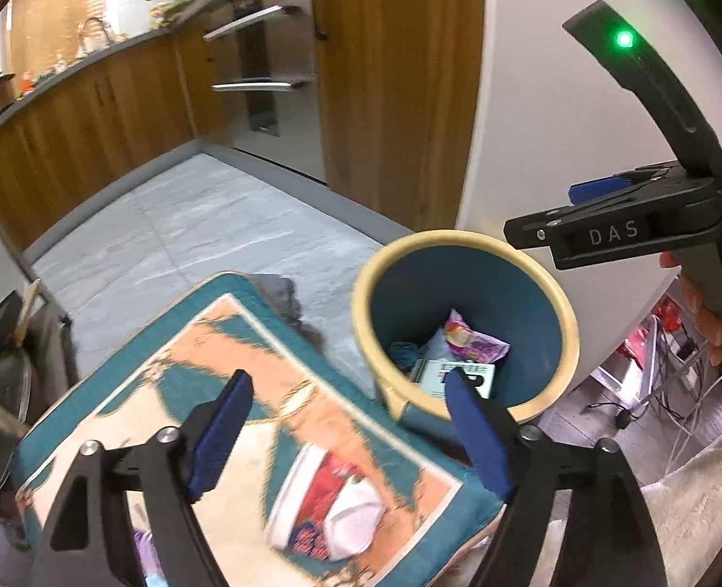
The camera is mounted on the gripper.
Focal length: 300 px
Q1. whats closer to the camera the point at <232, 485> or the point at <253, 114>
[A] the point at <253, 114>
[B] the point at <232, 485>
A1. [B]

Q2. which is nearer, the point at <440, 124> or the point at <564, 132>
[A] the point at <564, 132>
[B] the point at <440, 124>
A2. [A]

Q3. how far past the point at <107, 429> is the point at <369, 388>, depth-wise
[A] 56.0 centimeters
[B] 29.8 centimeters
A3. [B]

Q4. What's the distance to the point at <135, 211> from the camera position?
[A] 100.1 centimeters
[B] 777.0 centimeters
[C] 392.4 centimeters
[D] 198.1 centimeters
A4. [A]

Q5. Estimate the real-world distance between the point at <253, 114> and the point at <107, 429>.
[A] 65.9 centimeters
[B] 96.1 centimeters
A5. [B]

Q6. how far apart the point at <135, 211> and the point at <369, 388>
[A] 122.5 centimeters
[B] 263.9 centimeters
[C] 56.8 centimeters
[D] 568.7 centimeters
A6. [A]

